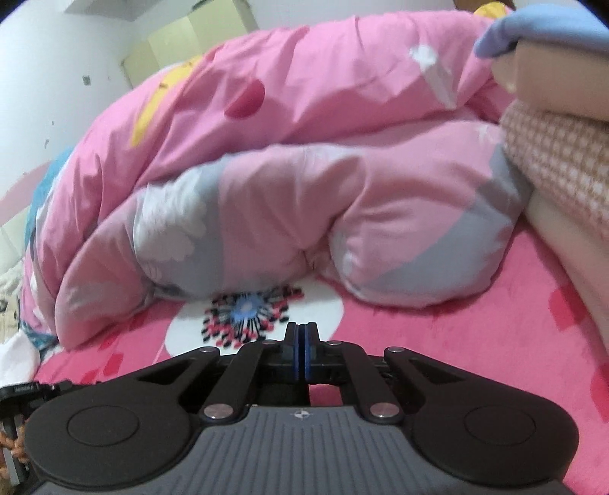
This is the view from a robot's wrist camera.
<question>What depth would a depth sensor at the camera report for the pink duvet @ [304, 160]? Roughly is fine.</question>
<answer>0.21m.</answer>
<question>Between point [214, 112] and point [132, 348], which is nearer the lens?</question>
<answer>Point [214, 112].</answer>
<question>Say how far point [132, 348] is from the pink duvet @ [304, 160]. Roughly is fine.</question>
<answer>0.35m.</answer>
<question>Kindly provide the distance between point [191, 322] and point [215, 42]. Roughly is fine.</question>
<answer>1.89m.</answer>
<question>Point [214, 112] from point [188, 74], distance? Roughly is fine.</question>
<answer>0.07m.</answer>
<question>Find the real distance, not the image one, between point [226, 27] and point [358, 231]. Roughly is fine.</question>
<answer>1.95m.</answer>
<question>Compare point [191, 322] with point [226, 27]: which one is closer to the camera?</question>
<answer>Point [191, 322].</answer>
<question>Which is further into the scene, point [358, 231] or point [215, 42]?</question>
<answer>Point [215, 42].</answer>
